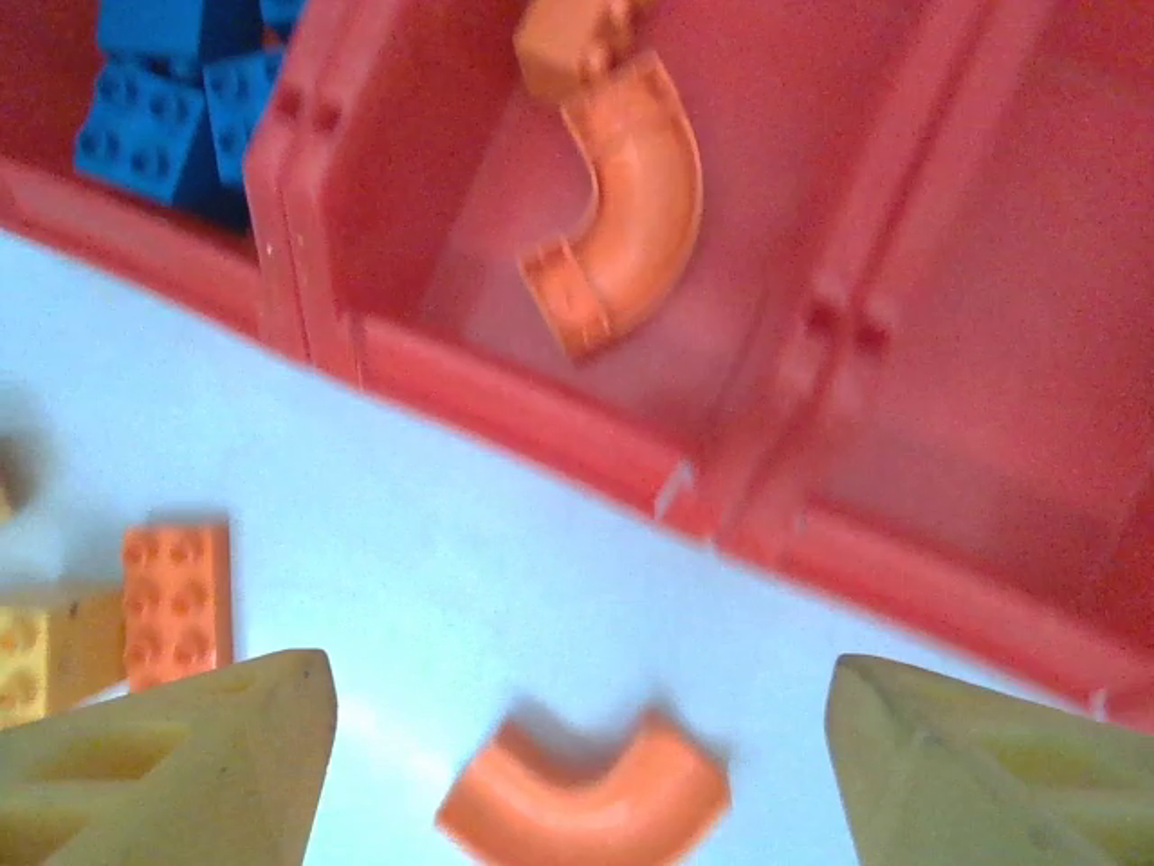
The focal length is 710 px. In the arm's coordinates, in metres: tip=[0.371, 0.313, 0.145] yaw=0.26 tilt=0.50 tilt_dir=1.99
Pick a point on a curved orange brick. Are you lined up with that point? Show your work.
Curved orange brick: at (518, 810)
Where the gripper would land: (616, 553)
Error right in the picture ≈ -0.029 m
Error up in the picture ≈ -0.077 m
Picture right, in the arm's axes = (cos(yaw), sin(yaw)) = (cos(0.26), sin(0.26)) = (0.966, 0.257)
Picture up, in the arm's axes = (-sin(yaw), cos(yaw)) = (-0.257, 0.966)
Move = error right × picture right + error up × picture up = -0.029 × (0.966, 0.257) + (-0.077) × (-0.257, 0.966) = (-0.008, -0.082) m
Target = tip + move = (0.371, 0.313) + (-0.008, -0.082) = (0.363, 0.231) m
Distance to move = √((-0.008)² + (-0.082)²) = 0.082 m
Lined up (within 0.02 m)? 0.082 ≥ 0.02, so no
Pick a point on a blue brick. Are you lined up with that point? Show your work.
Blue brick: at (186, 35)
Where the gripper would land: (616, 553)
Error right in the picture ≈ -0.124 m
Error up in the picture ≈ 0.150 m
Picture right, in the arm's axes = (cos(yaw), sin(yaw)) = (cos(0.26), sin(0.26)) = (0.966, 0.257)
Picture up, in the arm's axes = (-sin(yaw), cos(yaw)) = (-0.257, 0.966)
Move = error right × picture right + error up × picture up = -0.124 × (0.966, 0.257) + 0.150 × (-0.257, 0.966) = (-0.158, 0.113) m
Target = tip + move = (0.371, 0.313) + (-0.158, 0.113) = (0.213, 0.426) m
Distance to move = √((-0.158)² + 0.113²) = 0.194 m
Lined up (within 0.02 m)? 0.194 ≥ 0.02, so no
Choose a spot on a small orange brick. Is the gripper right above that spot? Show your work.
Small orange brick: at (177, 587)
Where the gripper would land: (616, 553)
Error right in the picture ≈ -0.141 m
Error up in the picture ≈ -0.013 m
Picture right, in the arm's axes = (cos(yaw), sin(yaw)) = (cos(0.26), sin(0.26)) = (0.966, 0.257)
Picture up, in the arm's axes = (-sin(yaw), cos(yaw)) = (-0.257, 0.966)
Move = error right × picture right + error up × picture up = -0.141 × (0.966, 0.257) + (-0.013) × (-0.257, 0.966) = (-0.133, -0.049) m
Target = tip + move = (0.371, 0.313) + (-0.133, -0.049) = (0.238, 0.264) m
Distance to move = √((-0.133)² + (-0.049)²) = 0.142 m
Lined up (within 0.02 m)? 0.142 ≥ 0.02, so no
